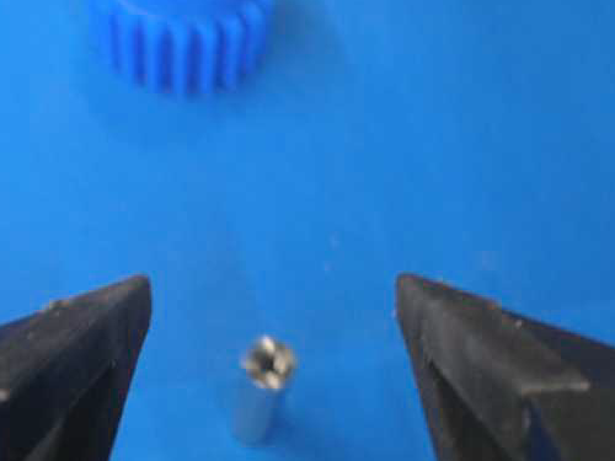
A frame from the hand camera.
the gear at (x=188, y=23) depth: 25.5 centimetres.
the gear at (x=188, y=23) distance from the pin at (x=258, y=389): 12.9 centimetres.
the pin at (x=258, y=389) range from camera: 18.0 centimetres.
camera range to point (x=180, y=117): 27.1 centimetres.
closer: point (x=581, y=230) or point (x=584, y=438): Point (x=584, y=438).
depth to point (x=268, y=357): 18.0 centimetres.
